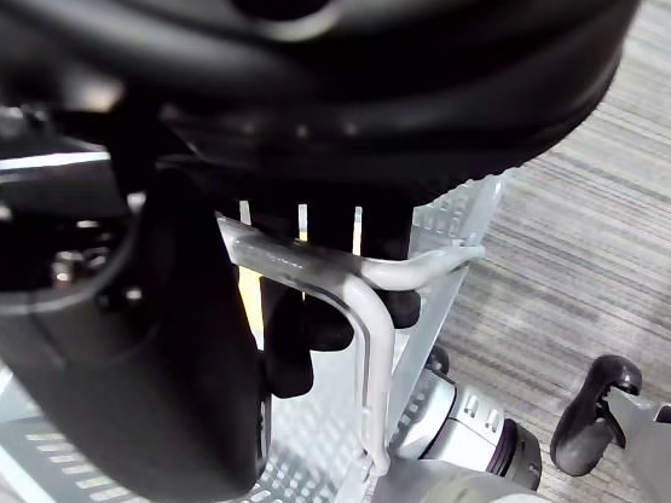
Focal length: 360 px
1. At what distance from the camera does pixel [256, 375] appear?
84 millimeters
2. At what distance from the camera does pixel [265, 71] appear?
43 millimeters
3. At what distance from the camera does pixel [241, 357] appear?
72 millimeters
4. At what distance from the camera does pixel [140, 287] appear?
48 millimeters
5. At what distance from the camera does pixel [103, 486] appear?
290 millimeters
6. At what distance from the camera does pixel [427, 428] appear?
265 millimeters
